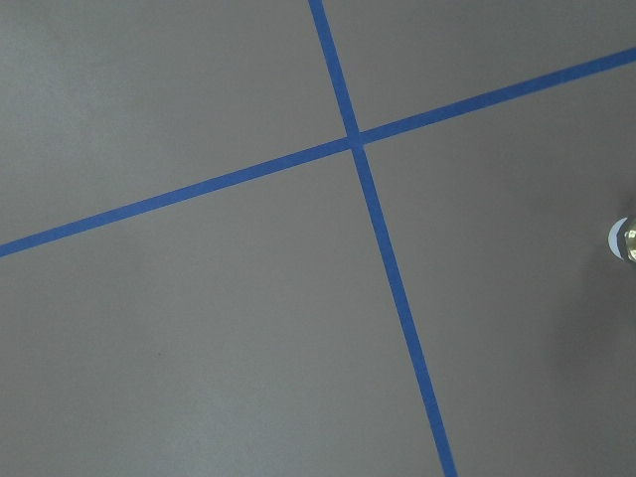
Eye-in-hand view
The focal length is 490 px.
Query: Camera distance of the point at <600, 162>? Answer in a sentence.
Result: As far as I can tell, the point at <600, 162> is 35.9 centimeters from the camera.
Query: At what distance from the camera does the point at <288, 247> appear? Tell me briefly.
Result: The depth of the point at <288, 247> is 38.3 centimeters.
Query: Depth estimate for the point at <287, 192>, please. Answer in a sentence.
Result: Seen from the camera, the point at <287, 192> lies at a depth of 38.1 centimeters.
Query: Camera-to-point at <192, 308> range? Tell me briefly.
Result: The point at <192, 308> sits 39.1 centimeters from the camera.
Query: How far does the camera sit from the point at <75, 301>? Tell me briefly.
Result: The point at <75, 301> sits 40.1 centimeters from the camera.
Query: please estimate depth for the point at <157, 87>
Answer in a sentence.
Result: The point at <157, 87> appears at a camera distance of 38.9 centimeters.
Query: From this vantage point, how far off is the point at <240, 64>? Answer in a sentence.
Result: Measured from the camera, the point at <240, 64> is 38.2 centimeters away.
